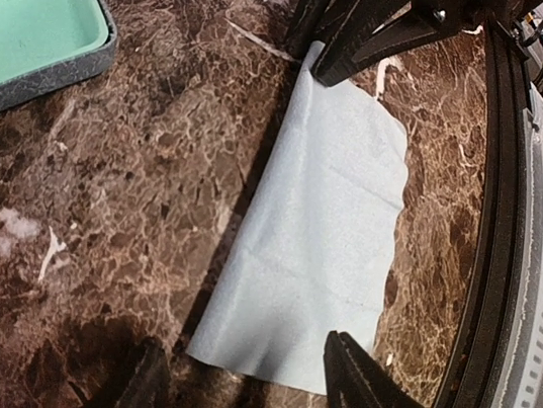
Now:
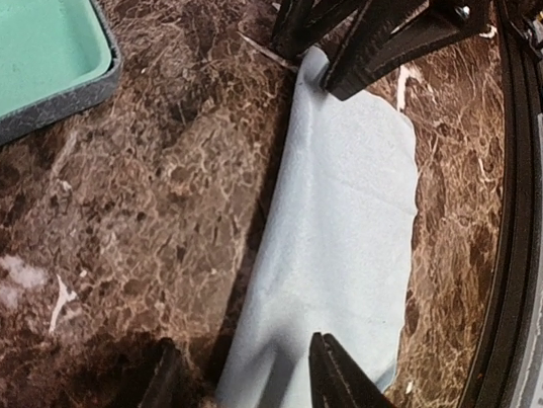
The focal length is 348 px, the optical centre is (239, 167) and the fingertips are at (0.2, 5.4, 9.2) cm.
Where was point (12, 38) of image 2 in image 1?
[19, 18]
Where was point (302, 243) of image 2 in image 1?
[289, 211]
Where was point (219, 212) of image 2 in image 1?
[202, 175]
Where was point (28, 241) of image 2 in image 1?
[25, 195]
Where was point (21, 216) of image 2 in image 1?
[20, 172]
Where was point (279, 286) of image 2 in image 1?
[262, 247]
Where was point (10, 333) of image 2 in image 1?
[1, 281]
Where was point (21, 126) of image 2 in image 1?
[25, 90]
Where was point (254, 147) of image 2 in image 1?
[236, 119]
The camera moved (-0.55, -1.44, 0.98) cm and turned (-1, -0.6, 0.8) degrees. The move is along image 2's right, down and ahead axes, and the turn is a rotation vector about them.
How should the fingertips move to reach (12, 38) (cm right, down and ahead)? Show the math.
In image 1: (19, 18)
Lens distortion: too large to triangulate
Depth ≈ 10.8 cm
Right of the camera ≈ -8.7 cm
Down from the camera ≈ -4.9 cm
From the fingertips = (right, down, depth) - fingertips = (-8.7, -4.9, 10.8) - (0.2, 5.4, 9.2) = (-8.9, -10.3, 1.6) cm
Is that point where the fingertips would close? no
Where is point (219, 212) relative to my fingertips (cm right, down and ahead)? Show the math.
In image 1: (202, 175)
Lens distortion: small
With the camera's turn undone = (202, 175) rotated by (1, 0.6, -0.8) degrees = (206, 169)
Shift in y = 169 - 212 = -43 px
Pixels from centre = 169 - 167 = 2 px
Depth = (focal length · move down - pixels from centre · move ahead) / shift = (348 · (-1.44) - 2 · 0.98) / (-43) = (-501.12 - 1.96) / (-43) = -503.08 / (-43) = 11.7 cm
Right of the camera = (x - centre x) · depth / focal length = (219 - 239) · 11.7 / 348 = -0.7 cm
Down from the camera = (y - centre y) · depth / focal length = (212 - 167) · 11.7 / 348 = 1.5 cm
From the fingertips = (right, down, depth) - fingertips = (-0.7, 1.5, 11.7) - (0.2, 5.4, 9.2) = (-0.9, -3.9, 2.5) cm
Is that point where the fingertips would close? no
